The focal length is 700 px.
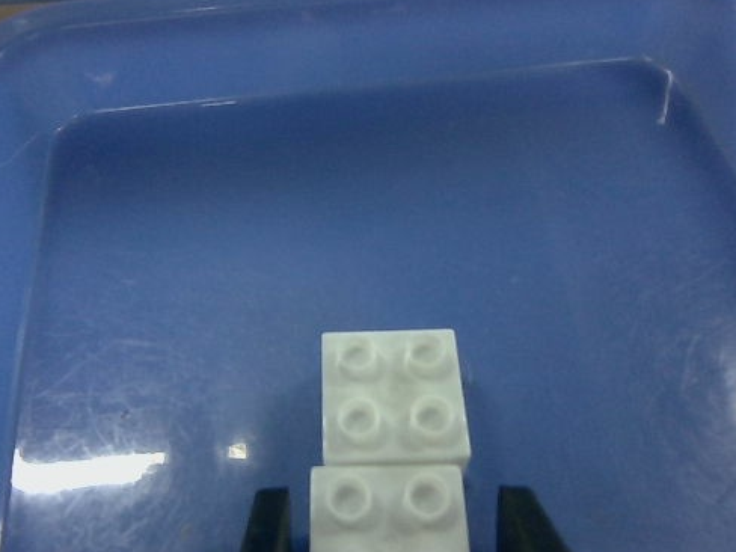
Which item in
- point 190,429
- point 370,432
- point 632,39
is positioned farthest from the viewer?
point 632,39

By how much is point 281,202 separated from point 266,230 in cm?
1.1

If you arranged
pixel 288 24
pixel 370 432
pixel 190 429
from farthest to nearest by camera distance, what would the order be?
pixel 288 24
pixel 190 429
pixel 370 432

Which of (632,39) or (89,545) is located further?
(632,39)

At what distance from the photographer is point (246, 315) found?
19.2cm

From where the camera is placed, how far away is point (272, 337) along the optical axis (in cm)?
18.8

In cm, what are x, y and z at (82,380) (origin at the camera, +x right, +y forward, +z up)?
(-7.5, 18.0, -2.7)

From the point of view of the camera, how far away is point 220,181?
0.22m

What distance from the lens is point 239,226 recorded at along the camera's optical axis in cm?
21.0

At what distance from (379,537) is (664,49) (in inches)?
7.88

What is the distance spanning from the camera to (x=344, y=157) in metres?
0.23

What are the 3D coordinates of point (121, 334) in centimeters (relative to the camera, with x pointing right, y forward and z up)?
(-6.7, 18.8, -1.6)

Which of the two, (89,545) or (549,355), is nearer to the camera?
(89,545)

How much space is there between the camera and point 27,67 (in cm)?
21.9

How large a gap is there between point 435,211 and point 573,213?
42 millimetres

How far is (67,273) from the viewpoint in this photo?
200 millimetres

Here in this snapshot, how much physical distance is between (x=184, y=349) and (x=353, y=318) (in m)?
0.05

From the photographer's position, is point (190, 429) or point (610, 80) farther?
point (610, 80)

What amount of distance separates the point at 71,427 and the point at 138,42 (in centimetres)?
12.6

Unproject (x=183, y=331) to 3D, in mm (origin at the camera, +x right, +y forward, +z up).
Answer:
(-50, 189, -15)

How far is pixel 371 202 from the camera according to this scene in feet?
0.71

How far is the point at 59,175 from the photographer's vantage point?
222 mm

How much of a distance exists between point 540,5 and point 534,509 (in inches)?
6.68
